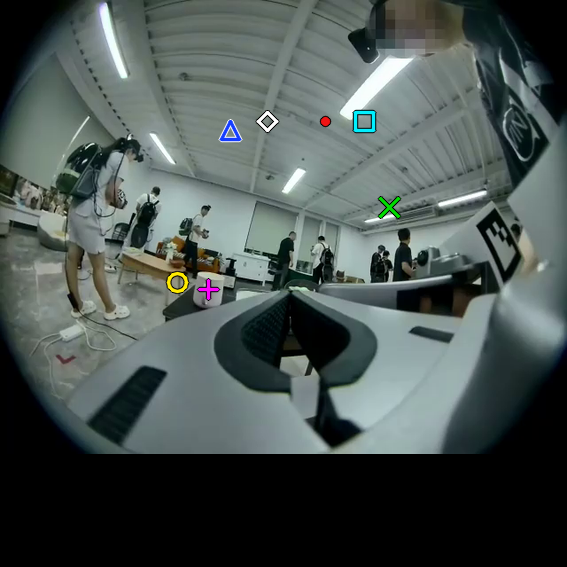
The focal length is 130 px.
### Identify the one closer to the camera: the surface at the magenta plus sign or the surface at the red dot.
The surface at the magenta plus sign

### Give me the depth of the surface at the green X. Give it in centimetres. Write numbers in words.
Three hundred seventeen centimetres

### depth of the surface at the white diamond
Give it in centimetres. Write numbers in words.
One hundred sixty-four centimetres

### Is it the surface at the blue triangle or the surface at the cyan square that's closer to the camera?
The surface at the cyan square

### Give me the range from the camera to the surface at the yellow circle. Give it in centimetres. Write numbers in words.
Two hundred one centimetres

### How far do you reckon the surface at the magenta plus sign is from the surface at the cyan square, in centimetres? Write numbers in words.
Two hundred forty centimetres

